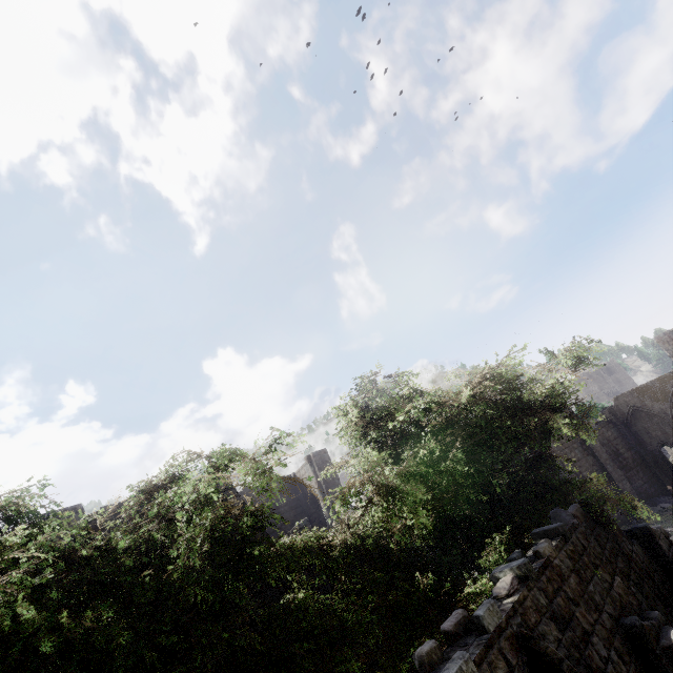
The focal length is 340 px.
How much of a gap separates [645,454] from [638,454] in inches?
18.9

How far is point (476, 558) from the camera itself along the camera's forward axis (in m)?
10.2

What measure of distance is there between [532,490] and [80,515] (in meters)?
13.1

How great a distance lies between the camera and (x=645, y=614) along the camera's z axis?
809cm

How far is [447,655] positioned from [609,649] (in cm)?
426

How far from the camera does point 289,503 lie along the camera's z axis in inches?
1059

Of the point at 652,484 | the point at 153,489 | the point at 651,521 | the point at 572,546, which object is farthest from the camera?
the point at 652,484

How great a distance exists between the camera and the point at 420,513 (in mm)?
8469

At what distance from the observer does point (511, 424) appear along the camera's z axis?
1015 centimetres

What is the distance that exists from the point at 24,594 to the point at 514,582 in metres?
8.28

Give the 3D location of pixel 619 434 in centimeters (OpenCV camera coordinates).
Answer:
(2929, 1016, 3478)

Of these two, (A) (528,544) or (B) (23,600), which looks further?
(A) (528,544)

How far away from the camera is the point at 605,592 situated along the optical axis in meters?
7.90

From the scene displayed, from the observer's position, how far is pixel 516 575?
675cm

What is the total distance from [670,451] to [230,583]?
68.7 metres

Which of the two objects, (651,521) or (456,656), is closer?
(456,656)

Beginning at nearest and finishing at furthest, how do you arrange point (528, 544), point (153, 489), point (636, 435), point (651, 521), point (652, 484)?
point (528, 544) → point (153, 489) → point (651, 521) → point (652, 484) → point (636, 435)

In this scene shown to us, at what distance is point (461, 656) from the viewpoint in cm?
476

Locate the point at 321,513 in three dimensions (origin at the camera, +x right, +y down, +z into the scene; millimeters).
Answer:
(-1177, 13682, 25984)

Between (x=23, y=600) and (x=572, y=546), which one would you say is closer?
(x=23, y=600)

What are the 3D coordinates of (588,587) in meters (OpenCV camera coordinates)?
(5.73, 5.70, 7.65)

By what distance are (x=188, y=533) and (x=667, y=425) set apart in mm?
44892

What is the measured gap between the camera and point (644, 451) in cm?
3378
